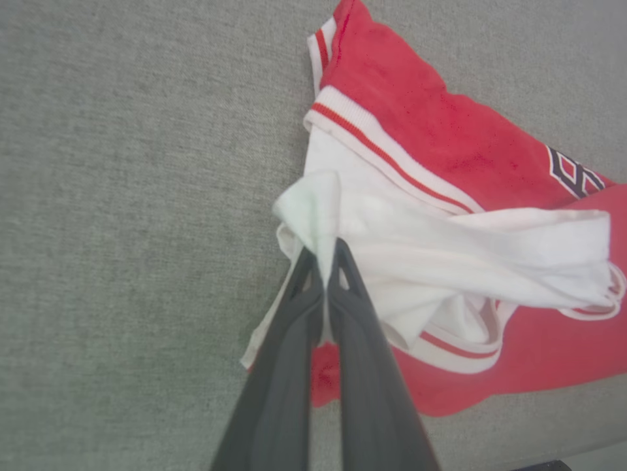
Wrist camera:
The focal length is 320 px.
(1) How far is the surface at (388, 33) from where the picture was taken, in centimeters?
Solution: 15.2 cm
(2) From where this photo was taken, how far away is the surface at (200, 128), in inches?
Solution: 5.5 in
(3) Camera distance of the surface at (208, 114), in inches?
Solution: 5.5 in
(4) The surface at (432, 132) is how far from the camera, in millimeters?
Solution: 160 mm
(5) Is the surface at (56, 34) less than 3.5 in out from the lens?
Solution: no
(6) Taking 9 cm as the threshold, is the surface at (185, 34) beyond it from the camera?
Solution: yes
